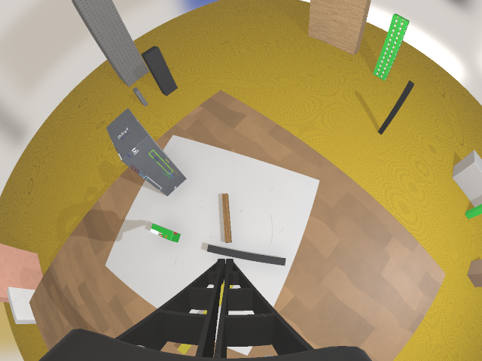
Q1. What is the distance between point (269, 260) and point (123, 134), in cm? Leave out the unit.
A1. 33.2

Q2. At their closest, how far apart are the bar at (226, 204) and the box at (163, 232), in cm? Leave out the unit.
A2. 9.3

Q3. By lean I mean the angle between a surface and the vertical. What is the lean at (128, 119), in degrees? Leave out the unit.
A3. 90

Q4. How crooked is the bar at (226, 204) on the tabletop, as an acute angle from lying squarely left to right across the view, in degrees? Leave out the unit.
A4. 85

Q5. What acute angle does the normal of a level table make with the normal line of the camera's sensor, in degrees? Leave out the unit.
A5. 25

